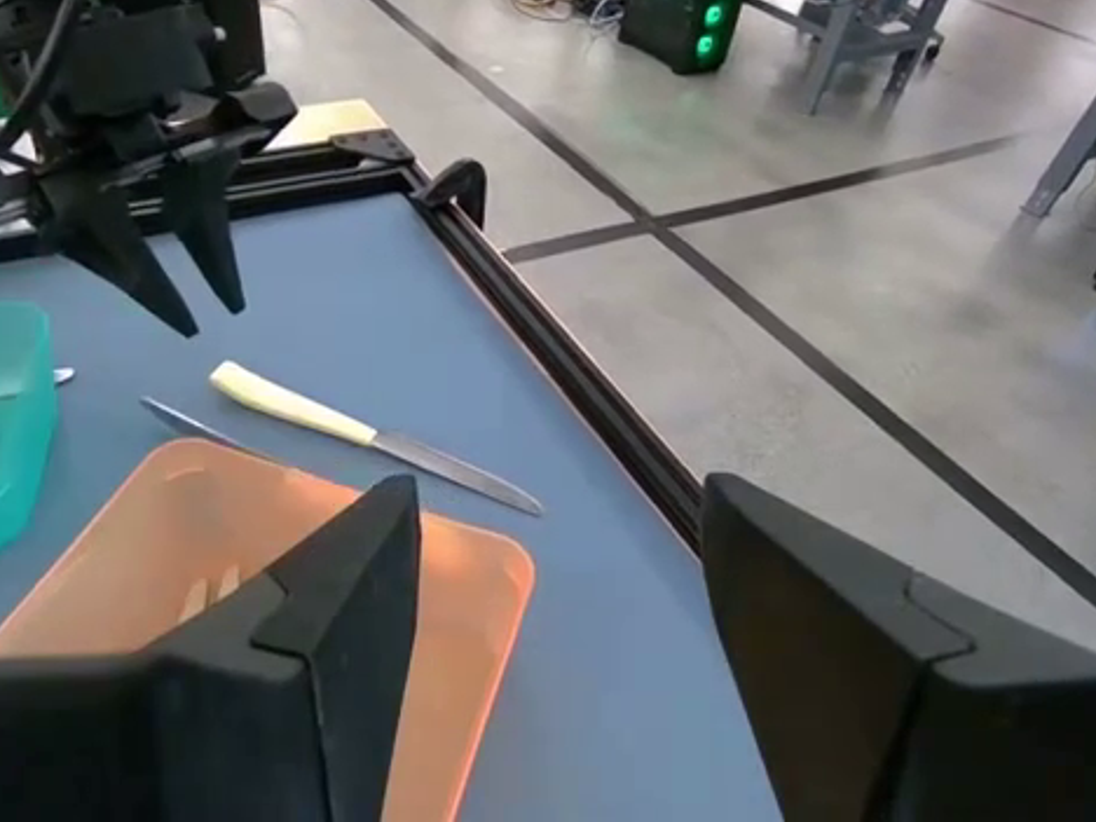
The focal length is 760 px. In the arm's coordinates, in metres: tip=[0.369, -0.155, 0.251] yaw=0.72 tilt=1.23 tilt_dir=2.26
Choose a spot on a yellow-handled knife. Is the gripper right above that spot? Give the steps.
Yellow-handled knife: at (368, 436)
Going straight down, the gripper lands: below the picture
Offset right in the picture ≈ -0.060 m
Offset up in the picture ≈ 0.261 m
Picture right, in the arm's axes = (cos(yaw), sin(yaw)) = (cos(0.72), sin(0.72)) = (0.752, 0.659)
Picture up, in the arm's axes = (-sin(yaw), cos(yaw)) = (-0.659, 0.752)
Move = offset right × picture right + offset up × picture up = -0.060 × (0.752, 0.659) + 0.261 × (-0.659, 0.752) = (-0.217, 0.157) m
New position = tip + move = (0.369, -0.155) + (-0.217, 0.157) = (0.152, 0.002) m
Distance to move = √((-0.217)² + 0.157²) = 0.268 m
Lined up (within 0.02 m)? 0.268 ≥ 0.02, so no
